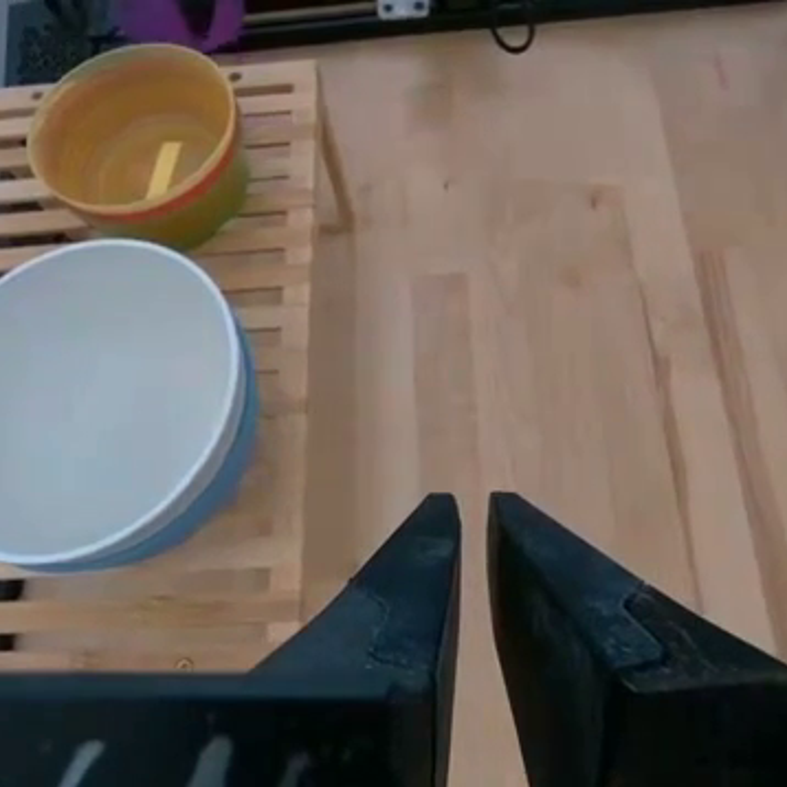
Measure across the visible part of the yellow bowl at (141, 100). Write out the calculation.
Actual size: about 12.1 cm
Edge pixels: (29, 146), (240, 146)
Apparent size = 240 - 29 = 211 px
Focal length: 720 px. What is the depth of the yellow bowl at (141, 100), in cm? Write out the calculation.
Depth = focal length * actual size / apparent size = 720 * 12.1 / 211 = 41.3 cm
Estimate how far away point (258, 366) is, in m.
0.398
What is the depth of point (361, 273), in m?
0.613
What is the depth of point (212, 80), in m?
0.417
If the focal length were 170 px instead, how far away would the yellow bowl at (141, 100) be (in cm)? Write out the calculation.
Depth = focal length * actual size / apparent size = 170 * 12.1 / 211 = 9.7 cm
